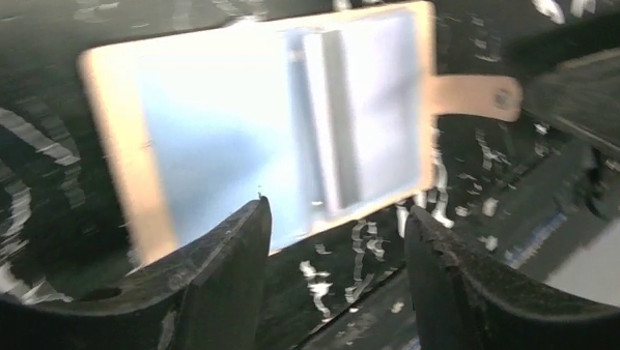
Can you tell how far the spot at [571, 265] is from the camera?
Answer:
395 millimetres.
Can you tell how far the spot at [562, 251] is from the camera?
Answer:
377 millimetres.
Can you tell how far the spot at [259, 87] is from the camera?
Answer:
188 millimetres.
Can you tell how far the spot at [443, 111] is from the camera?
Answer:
249 millimetres.
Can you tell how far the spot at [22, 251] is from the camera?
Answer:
166 millimetres.
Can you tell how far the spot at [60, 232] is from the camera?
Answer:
170 millimetres.
